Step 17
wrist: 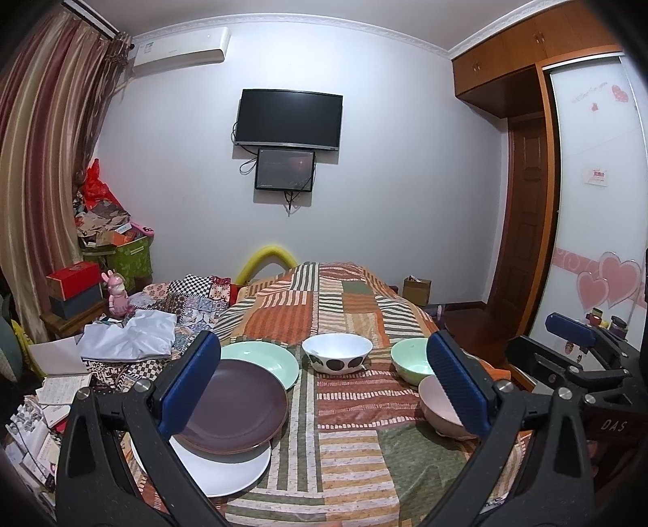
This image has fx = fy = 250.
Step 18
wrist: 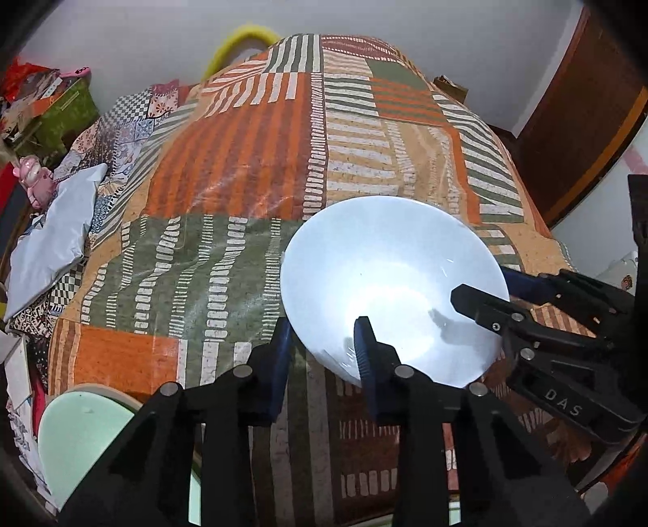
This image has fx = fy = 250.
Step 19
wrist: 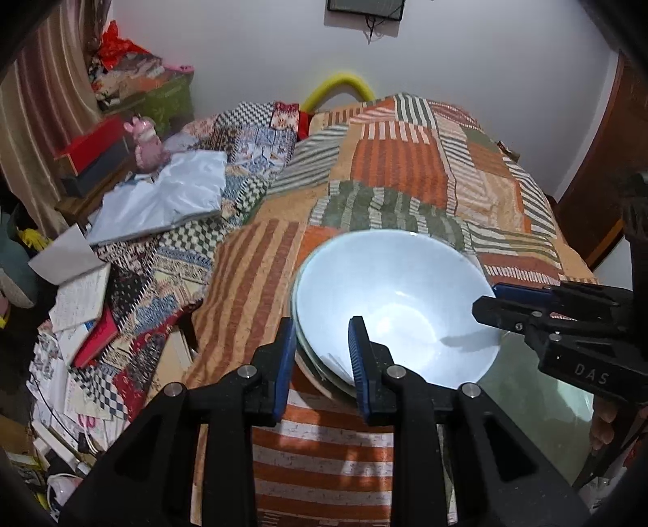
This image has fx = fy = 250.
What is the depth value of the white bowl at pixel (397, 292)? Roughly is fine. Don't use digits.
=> eighteen centimetres
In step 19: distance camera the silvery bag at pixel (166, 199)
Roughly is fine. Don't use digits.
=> fifty centimetres
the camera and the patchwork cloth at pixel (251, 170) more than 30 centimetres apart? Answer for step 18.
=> no
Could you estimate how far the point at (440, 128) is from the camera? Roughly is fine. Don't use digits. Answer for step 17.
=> one hundred seventy-five centimetres
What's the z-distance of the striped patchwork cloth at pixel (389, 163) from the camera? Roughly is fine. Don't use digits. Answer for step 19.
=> thirty-eight centimetres
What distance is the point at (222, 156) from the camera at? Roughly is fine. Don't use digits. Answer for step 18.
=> twenty-two centimetres
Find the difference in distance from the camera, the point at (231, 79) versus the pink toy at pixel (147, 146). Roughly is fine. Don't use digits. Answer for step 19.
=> fifty-four centimetres
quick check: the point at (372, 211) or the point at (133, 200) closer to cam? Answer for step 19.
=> the point at (372, 211)
